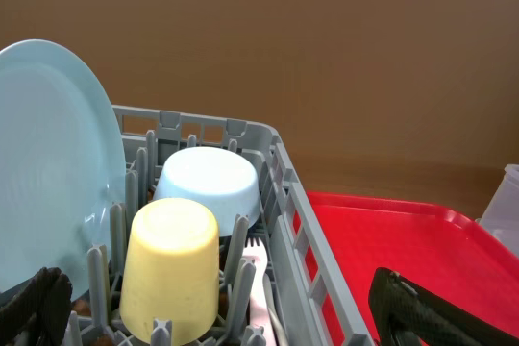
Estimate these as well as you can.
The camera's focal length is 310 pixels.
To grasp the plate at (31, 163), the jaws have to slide left.
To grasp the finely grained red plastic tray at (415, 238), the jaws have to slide right.
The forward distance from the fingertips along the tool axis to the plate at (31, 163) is 13.4 centimetres.
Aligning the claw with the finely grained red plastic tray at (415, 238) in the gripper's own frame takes 26.0 centimetres to the right and 18.8 centimetres down.
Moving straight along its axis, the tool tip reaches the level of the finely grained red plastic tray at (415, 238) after 26.4 centimetres.
